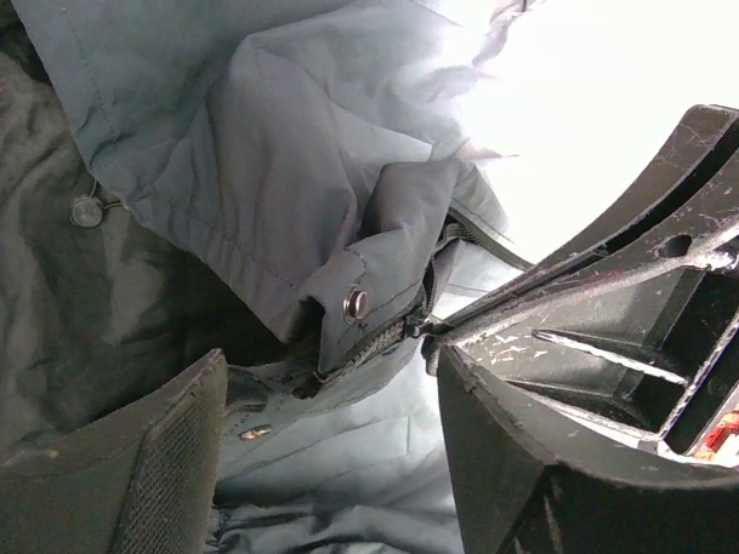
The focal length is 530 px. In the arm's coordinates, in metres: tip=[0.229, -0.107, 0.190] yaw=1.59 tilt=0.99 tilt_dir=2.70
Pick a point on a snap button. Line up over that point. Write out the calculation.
Snap button: pixel (358, 300)
Spot straight below the gripper: (323, 355)
Offset right in the picture ≈ 0.009 m
Offset up in the picture ≈ 0.016 m
Picture right, in the arm's axes = (cos(yaw), sin(yaw)) = (cos(1.59), sin(1.59)) = (-0.019, 1.000)
Picture up, in the arm's axes = (-sin(yaw), cos(yaw)) = (-1.000, -0.019)
Move = offset right * picture right + offset up * picture up = 0.009 * (-0.019, 1.000) + 0.016 * (-1.000, -0.019) = (-0.016, 0.009) m
Target = tip + move = (0.229, -0.107) + (-0.016, 0.009) = (0.213, -0.098) m
Length of the move = sqrt((-0.016)^2 + 0.009^2) = 0.018 m
Already lined up (within 0.02 m)? 0.018 < 0.02, so yes
